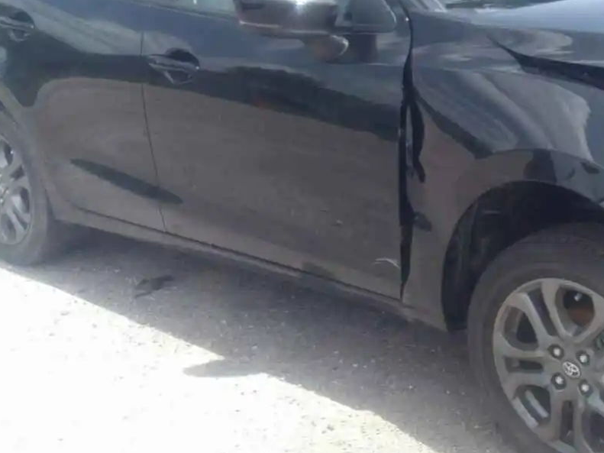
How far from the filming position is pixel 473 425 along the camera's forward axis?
158 inches

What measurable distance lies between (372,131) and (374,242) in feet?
1.19

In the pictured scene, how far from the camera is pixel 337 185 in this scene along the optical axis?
13.0 ft

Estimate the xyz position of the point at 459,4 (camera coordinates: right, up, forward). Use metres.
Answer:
(0.49, 0.69, 3.77)

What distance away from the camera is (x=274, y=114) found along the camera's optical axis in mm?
4089

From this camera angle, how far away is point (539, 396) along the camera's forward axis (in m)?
3.61

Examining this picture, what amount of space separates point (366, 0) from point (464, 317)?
1041mm

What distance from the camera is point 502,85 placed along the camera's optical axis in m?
3.49

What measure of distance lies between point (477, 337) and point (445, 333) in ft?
2.09

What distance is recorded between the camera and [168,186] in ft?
15.2

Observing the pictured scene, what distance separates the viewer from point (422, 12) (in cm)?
372

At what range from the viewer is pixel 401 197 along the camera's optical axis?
379cm

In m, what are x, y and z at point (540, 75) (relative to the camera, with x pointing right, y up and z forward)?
(0.67, 0.43, 3.44)

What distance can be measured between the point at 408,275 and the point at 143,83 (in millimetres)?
1342

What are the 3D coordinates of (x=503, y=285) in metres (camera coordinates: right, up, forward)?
(0.58, -0.17, 3.54)

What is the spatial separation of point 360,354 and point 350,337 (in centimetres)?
15

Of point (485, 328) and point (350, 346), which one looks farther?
point (350, 346)

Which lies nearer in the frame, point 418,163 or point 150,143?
point 418,163

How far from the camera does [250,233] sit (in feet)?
14.3

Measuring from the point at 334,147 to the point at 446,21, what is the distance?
1.83 feet

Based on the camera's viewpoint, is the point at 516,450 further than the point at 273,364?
No
